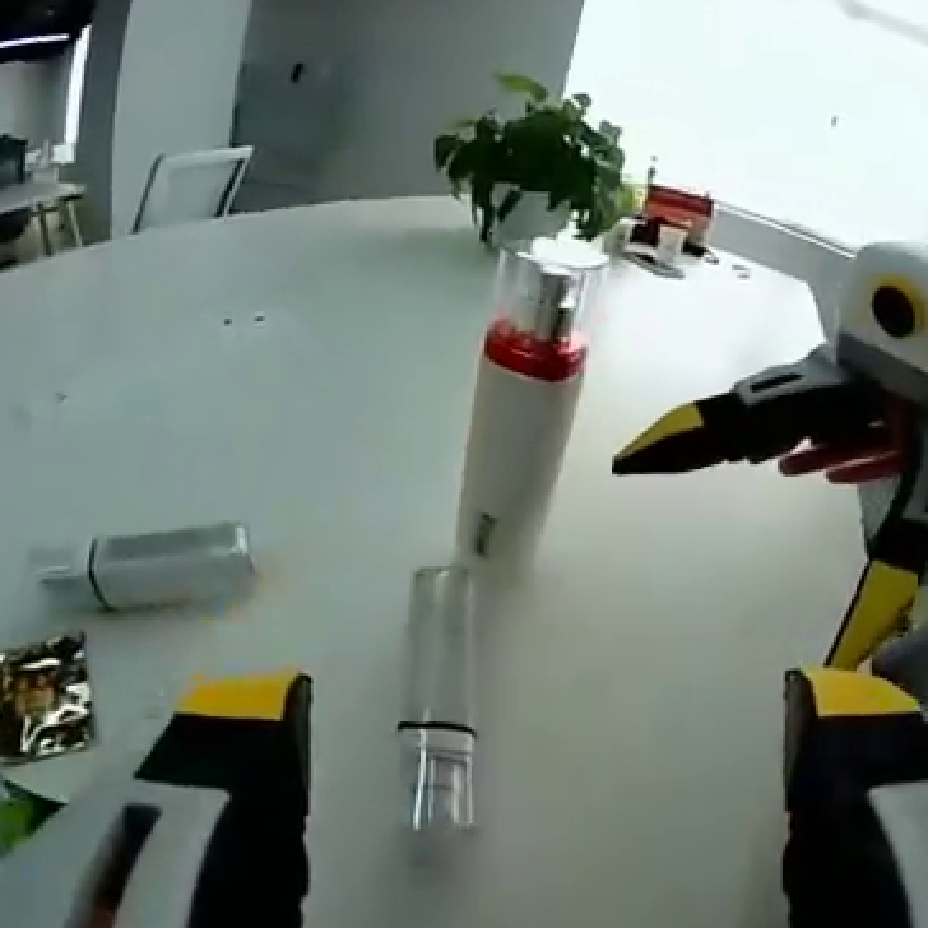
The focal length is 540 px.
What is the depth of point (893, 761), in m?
0.064
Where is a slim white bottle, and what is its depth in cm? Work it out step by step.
Location: (534, 360)
Edges: (476, 393), (574, 412)
Size in pixels = sqrt((574 - 476)^2 + (412 - 393)^2) = 100 px
True size: about 4.2 cm
Depth = focal length * true size / size in pixels = 540 * 4.2 / 100 = 22.7 cm
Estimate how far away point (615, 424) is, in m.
0.453
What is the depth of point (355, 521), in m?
0.291
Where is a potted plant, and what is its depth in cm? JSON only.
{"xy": [549, 154], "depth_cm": 85.2}
